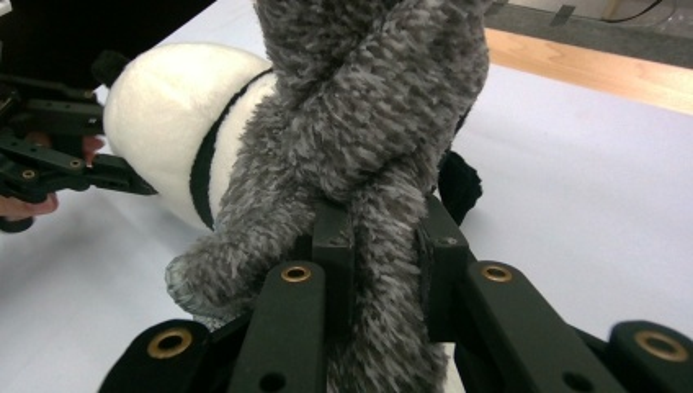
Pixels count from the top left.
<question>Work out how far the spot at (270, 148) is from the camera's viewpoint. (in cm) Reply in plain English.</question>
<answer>The spot at (270, 148) is at a depth of 9.9 cm.</answer>
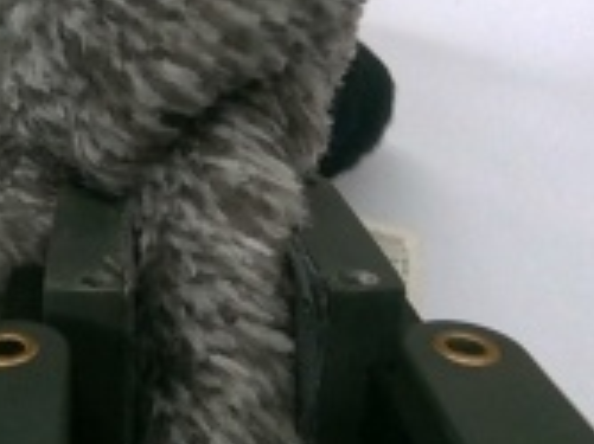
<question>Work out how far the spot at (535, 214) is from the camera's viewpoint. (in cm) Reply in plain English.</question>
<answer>The spot at (535, 214) is at a depth of 24.3 cm.</answer>
